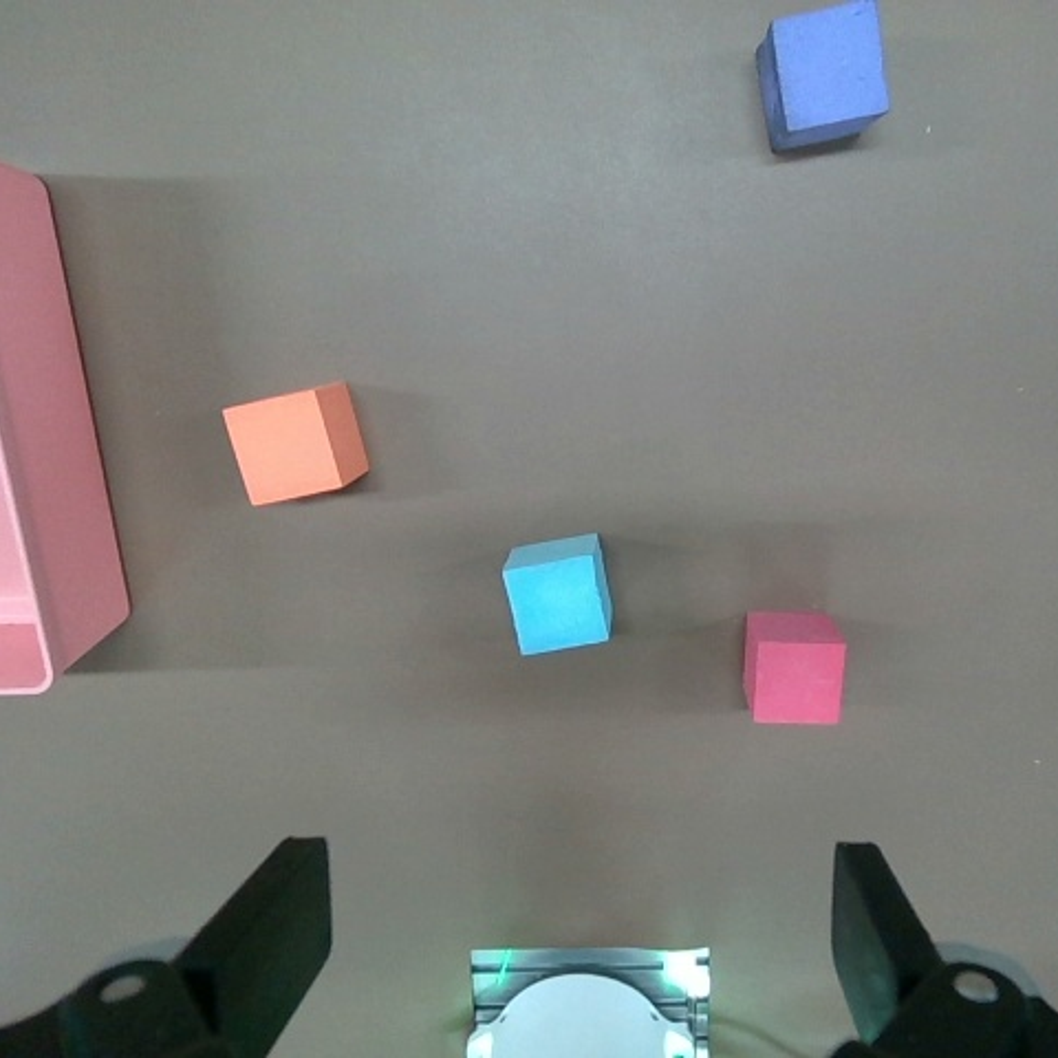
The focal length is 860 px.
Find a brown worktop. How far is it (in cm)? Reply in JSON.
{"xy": [988, 331], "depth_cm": 56.9}
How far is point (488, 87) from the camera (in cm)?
52.7
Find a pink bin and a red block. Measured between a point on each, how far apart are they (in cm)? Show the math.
Pink bin: pixel (65, 499), depth ≈ 53.6 cm
Red block: pixel (792, 666), depth ≈ 56.4 cm
Difference in the image plane ≈ 47.7 cm
Depth difference = 56.4 − 53.6 = 2.8 cm
Straight-line distance = √(difference in the image plane² + depth difference²) = √(47.7² + 2.8²) = 47.8 cm
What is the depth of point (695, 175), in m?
0.542
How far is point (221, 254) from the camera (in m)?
0.551
